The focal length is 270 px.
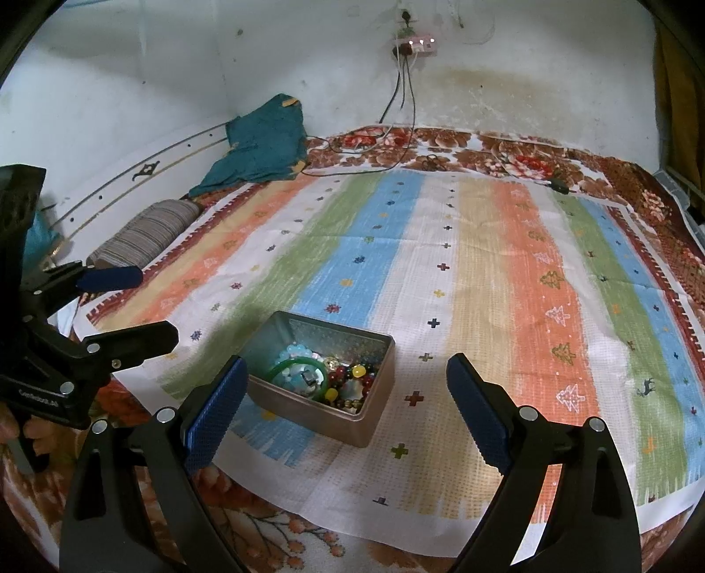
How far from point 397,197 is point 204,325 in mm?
511

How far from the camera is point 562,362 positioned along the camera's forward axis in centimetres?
25.2

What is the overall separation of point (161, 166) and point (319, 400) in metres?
1.159

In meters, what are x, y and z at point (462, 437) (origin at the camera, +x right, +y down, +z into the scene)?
(0.104, 0.140, 0.212)

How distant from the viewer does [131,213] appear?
76.4 centimetres

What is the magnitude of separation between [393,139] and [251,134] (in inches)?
25.13

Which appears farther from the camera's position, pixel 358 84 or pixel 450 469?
pixel 358 84

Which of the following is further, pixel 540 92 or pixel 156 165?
pixel 156 165

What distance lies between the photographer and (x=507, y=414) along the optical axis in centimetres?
7.0

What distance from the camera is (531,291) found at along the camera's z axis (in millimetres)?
347

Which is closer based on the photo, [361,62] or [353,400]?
[353,400]

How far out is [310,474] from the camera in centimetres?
19.8

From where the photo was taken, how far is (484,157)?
0.771m

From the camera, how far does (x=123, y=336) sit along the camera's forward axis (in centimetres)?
9.1

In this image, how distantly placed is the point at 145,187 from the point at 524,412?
1.235 meters

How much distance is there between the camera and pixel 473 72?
700mm

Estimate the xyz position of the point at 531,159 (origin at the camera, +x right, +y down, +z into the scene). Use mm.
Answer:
(619, -444, 705)

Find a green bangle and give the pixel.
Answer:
(282, 366)
